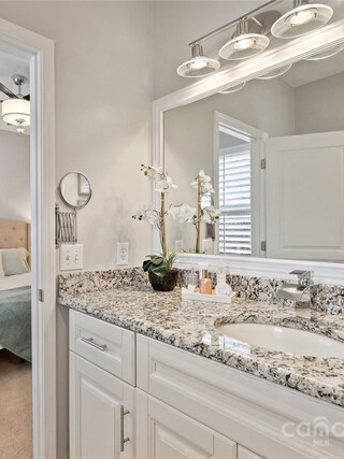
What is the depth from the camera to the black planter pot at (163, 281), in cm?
158.5
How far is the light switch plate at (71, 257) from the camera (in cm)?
148.4
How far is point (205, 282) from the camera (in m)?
1.414
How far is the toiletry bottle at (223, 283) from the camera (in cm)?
137.2
